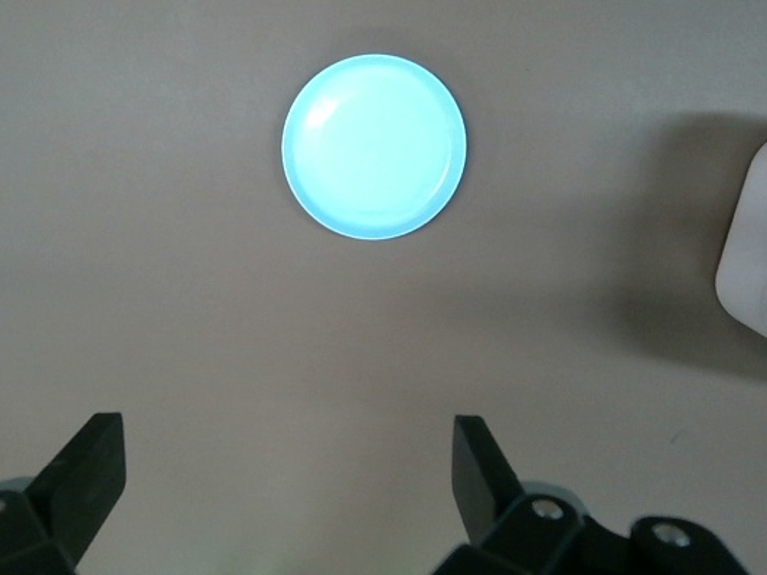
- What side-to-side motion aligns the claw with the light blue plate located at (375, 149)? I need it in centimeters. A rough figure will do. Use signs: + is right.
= +6
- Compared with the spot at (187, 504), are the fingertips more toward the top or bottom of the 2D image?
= top
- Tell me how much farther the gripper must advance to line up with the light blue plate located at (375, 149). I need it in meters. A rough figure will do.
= 0.42
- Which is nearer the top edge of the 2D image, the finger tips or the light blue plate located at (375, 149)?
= the light blue plate located at (375, 149)
